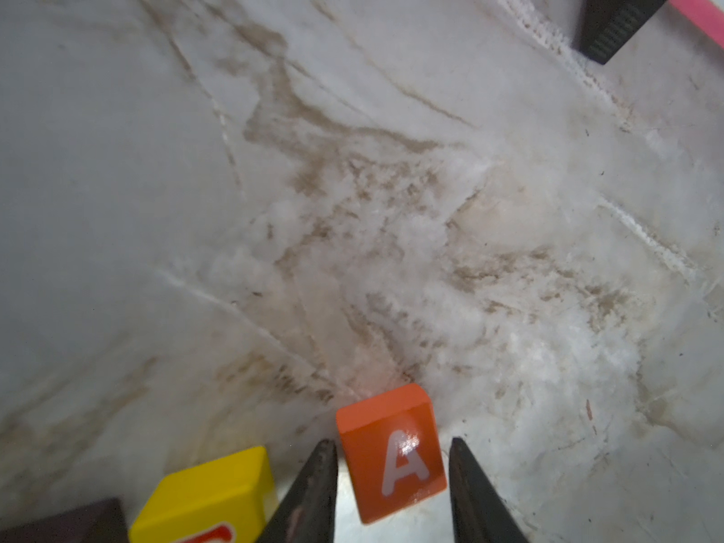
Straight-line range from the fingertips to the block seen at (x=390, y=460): 0.9 centimeters.
